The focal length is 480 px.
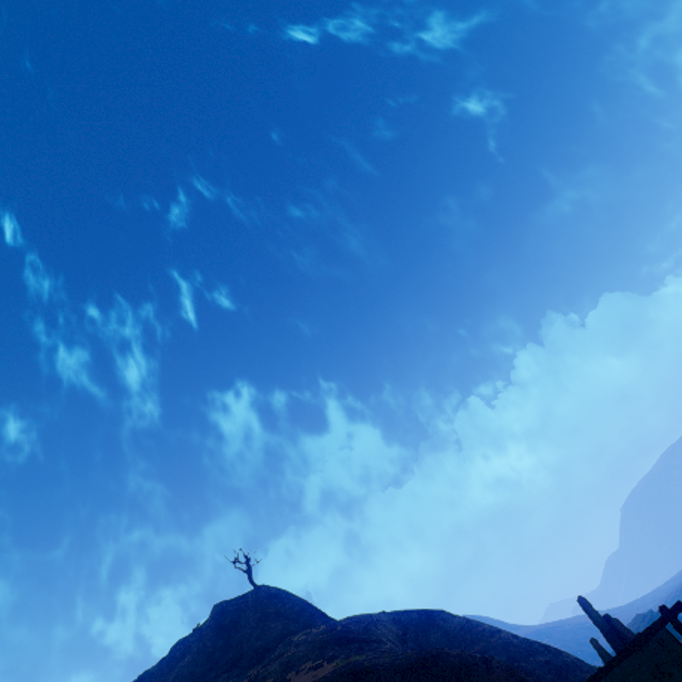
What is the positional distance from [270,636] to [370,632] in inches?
356

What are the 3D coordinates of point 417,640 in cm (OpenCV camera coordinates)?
(518, 1994, 3133)

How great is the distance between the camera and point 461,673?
15514 millimetres

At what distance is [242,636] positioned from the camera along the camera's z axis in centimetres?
3463

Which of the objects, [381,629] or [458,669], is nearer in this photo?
[458,669]

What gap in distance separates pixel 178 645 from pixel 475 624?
79.0 feet

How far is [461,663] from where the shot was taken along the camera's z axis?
15.9 m

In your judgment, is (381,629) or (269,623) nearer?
(381,629)

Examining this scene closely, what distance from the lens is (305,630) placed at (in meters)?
33.3

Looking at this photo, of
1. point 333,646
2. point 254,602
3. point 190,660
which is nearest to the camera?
point 333,646

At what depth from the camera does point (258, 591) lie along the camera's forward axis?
129 feet

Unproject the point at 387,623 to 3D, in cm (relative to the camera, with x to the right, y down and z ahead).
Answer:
(314, 1838, 3083)

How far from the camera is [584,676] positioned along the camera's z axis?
2801 centimetres

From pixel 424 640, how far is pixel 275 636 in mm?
10272

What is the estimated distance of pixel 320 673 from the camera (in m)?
19.1

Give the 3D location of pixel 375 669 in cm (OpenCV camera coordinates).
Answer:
(130, 1171, 1689)

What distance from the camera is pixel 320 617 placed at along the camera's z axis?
37.1 metres

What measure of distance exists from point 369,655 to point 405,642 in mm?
11452

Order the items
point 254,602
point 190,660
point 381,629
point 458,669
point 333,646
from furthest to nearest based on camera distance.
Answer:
point 254,602, point 190,660, point 381,629, point 333,646, point 458,669

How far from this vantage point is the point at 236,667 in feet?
102

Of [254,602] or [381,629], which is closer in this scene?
[381,629]

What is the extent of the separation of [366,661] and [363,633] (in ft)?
35.2

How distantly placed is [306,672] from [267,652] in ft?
38.4
